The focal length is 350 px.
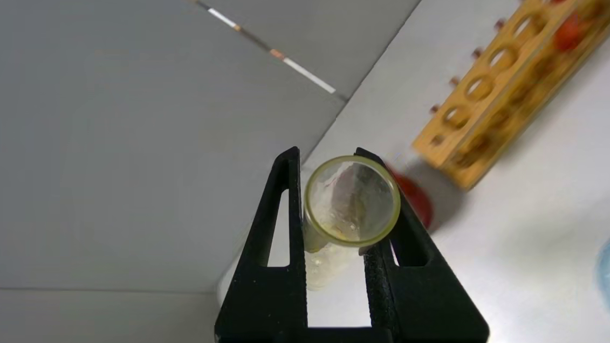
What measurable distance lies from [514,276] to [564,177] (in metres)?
0.099

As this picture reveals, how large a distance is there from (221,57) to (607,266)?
385 millimetres

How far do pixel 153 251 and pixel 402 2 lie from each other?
0.488 metres

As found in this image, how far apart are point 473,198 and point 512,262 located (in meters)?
0.069

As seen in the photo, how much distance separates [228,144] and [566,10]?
36.5 cm

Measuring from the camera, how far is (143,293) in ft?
1.786

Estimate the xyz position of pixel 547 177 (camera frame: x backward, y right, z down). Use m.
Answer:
(-0.318, 0.221, 0.005)

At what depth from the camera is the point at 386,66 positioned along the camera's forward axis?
477mm

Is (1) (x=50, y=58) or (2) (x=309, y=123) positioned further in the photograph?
(2) (x=309, y=123)

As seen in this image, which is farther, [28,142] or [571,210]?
[28,142]

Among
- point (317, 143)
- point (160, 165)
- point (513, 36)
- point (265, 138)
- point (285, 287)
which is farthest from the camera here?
point (317, 143)

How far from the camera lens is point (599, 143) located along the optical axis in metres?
0.299

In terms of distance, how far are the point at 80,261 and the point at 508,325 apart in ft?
1.640

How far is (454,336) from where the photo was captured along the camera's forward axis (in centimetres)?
6.6

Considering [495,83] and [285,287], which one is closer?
[285,287]

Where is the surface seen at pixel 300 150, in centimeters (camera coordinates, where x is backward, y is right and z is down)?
(-52.5, -0.7, -3.1)

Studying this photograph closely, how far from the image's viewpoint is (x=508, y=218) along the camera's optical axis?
0.330 m

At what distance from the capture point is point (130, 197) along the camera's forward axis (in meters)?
0.433

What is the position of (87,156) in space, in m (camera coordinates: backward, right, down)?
(-0.376, -0.239, -0.017)

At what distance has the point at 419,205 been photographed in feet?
1.198

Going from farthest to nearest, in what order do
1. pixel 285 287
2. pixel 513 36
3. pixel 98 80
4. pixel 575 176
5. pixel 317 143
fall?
pixel 317 143
pixel 98 80
pixel 575 176
pixel 513 36
pixel 285 287

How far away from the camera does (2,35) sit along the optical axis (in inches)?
11.05

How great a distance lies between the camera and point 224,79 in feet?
1.309
